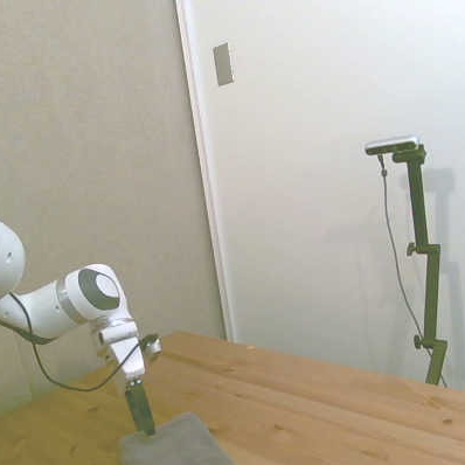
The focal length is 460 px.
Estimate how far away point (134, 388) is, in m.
0.824
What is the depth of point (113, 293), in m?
0.857
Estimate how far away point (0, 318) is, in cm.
74.7
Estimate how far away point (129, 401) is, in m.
0.910
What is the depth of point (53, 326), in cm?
82.0
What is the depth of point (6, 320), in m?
0.761
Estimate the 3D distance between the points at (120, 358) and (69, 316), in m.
0.118
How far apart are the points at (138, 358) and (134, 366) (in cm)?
1.6
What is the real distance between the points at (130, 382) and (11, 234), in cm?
33.0
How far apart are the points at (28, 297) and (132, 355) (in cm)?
21.6
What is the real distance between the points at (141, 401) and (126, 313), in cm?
17.9
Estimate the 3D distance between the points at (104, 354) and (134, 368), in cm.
11.9
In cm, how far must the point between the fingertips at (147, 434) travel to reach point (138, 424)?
4.8
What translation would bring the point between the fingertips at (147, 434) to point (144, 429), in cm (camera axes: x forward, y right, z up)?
-4.4, 0.3, 2.3
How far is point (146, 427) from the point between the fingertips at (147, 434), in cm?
5.0
